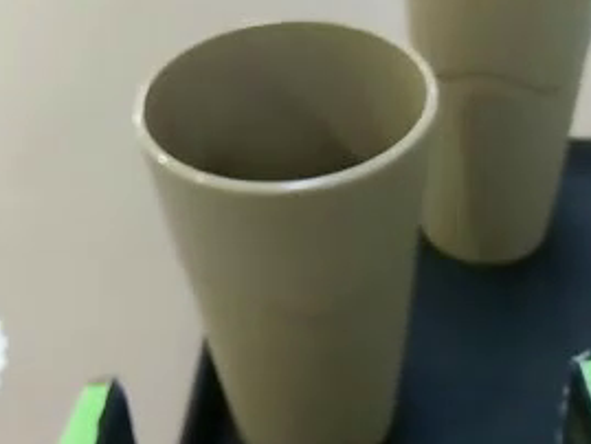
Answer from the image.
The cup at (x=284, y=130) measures 2.9 inches across.
